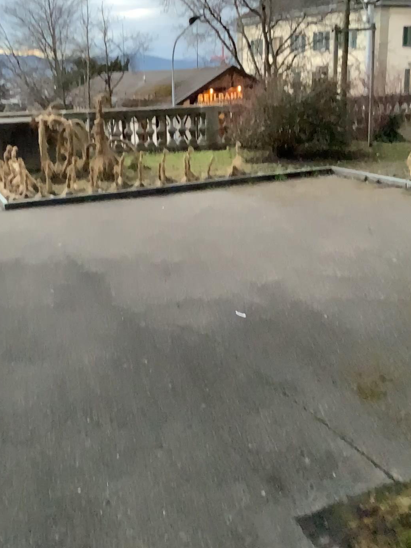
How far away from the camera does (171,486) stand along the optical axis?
244 cm

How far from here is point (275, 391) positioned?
3.16 m

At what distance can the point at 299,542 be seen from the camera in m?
2.16

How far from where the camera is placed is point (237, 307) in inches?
170

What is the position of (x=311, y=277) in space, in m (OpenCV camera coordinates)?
(0.82, 0.03, 4.93)

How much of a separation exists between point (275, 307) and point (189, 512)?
7.12 ft

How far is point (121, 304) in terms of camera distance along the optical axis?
442cm

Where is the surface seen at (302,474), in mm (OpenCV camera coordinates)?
(376, 776, 2520)

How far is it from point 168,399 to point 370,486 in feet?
3.41

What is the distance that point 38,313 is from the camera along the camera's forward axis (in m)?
4.25

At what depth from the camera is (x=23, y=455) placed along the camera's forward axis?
2620 mm

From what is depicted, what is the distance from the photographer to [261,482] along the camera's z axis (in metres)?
2.47

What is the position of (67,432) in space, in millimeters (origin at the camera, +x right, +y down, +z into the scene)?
(-603, 693, 2796)

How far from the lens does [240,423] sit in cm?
287
